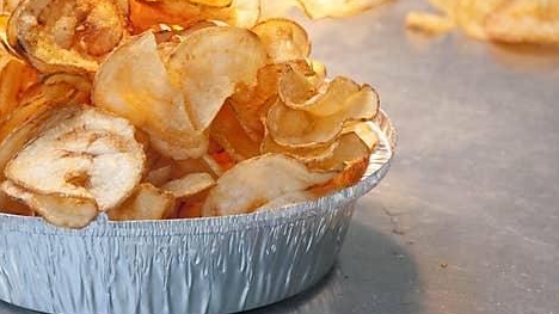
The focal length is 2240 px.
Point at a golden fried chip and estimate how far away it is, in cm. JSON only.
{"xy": [80, 157], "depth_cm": 81.5}
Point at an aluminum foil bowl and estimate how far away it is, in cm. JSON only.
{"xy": [153, 254], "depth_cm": 82.4}
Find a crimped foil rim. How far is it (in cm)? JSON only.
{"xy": [174, 225], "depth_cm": 81.6}
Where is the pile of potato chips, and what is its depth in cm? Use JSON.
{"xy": [131, 88], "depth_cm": 83.1}
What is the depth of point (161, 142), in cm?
83.9
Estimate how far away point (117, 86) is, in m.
0.83
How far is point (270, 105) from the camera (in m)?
0.86
